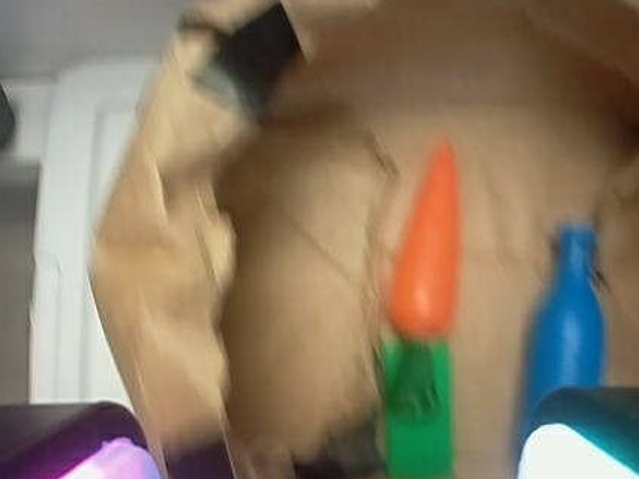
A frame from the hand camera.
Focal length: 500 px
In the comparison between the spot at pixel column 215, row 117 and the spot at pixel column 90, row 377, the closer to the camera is the spot at pixel column 215, row 117.
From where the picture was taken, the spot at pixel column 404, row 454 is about 215 mm away.
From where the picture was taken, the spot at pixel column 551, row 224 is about 241 mm away.
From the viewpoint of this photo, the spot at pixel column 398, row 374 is 217 mm away.
